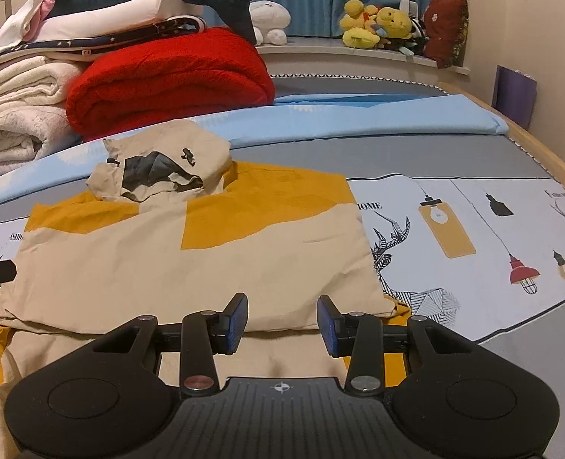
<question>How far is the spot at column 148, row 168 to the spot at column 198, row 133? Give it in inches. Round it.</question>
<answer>About 5 inches</answer>
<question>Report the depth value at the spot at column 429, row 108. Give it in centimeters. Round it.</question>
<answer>About 68 centimeters</answer>
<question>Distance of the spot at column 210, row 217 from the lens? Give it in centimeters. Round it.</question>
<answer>About 37 centimeters</answer>
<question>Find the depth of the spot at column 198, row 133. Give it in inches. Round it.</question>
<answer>About 20 inches</answer>
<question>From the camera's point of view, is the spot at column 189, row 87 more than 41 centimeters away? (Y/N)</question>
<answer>Y</answer>
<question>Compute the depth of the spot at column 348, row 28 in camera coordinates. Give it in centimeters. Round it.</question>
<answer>About 104 centimeters</answer>
